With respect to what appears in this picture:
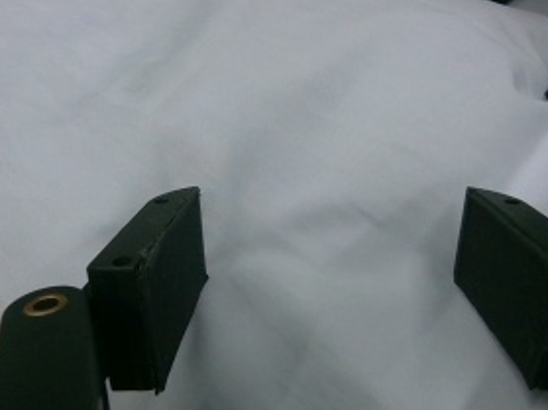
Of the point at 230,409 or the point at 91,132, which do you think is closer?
the point at 230,409

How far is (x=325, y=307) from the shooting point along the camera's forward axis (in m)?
0.094

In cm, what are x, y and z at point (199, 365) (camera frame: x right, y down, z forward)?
(-1.7, 3.6, 9.6)

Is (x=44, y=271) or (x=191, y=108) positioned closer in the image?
(x=44, y=271)

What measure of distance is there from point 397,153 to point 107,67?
117 mm

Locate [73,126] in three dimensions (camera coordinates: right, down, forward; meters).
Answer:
(-0.068, -0.027, 0.149)

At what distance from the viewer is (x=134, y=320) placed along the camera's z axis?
7.2 cm

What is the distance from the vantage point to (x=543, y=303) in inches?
2.72

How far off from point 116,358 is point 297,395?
0.123 ft

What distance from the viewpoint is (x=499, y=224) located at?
3.16 inches

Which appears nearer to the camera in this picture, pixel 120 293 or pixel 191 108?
pixel 120 293

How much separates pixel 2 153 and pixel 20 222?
0.104 feet

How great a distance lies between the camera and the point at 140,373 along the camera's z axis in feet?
0.247

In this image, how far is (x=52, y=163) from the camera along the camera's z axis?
0.453ft

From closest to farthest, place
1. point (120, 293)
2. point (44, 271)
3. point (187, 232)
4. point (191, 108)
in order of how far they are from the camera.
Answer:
point (120, 293), point (187, 232), point (44, 271), point (191, 108)

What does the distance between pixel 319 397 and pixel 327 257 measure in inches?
1.21

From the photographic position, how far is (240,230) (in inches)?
4.35

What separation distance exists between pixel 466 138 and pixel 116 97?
119 millimetres

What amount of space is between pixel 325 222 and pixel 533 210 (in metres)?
0.045

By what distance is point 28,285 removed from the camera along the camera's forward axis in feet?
0.366

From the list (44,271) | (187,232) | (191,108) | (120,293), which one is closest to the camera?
(120,293)

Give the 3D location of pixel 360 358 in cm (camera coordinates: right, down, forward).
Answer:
(1.8, 3.2, 8.7)

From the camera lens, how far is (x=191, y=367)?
0.315ft
